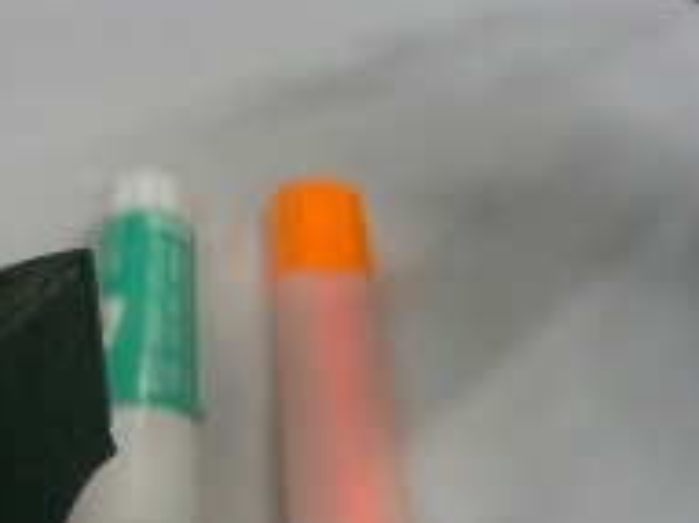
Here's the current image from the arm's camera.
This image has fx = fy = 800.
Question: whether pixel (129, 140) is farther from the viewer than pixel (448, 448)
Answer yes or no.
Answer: Yes

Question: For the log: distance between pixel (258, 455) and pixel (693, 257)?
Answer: 167 mm

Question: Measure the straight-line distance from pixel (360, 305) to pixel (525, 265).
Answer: 69 mm

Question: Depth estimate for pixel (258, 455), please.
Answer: 188 mm

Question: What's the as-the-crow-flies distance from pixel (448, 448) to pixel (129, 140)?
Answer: 136 mm

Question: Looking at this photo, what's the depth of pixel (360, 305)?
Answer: 203 mm

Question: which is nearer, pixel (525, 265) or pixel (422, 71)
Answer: Pixel (525, 265)

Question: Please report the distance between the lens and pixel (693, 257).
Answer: 266 mm

